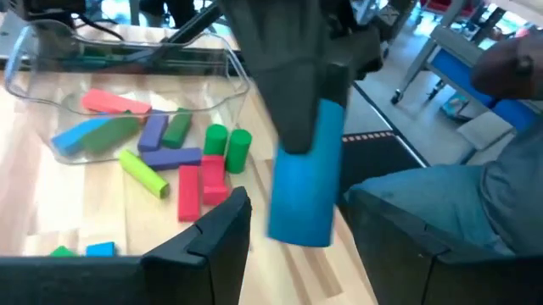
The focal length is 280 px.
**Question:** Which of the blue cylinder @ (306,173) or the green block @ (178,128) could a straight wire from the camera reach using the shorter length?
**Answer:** The blue cylinder.

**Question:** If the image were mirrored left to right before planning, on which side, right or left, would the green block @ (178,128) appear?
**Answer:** Right.

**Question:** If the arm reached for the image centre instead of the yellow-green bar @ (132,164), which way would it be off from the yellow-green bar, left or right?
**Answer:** Right.

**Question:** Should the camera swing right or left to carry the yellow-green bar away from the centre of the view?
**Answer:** Right.

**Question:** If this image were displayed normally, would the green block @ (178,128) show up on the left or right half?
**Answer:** Left.

